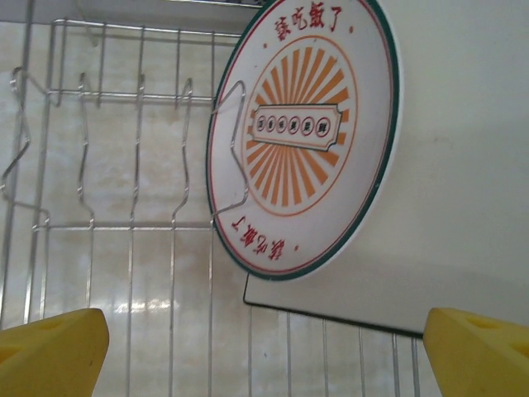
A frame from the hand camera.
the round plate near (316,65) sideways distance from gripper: right 3.0cm
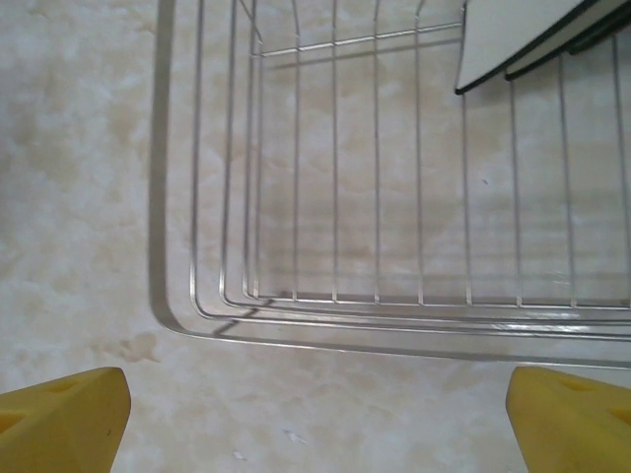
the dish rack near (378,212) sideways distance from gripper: right 4.8cm
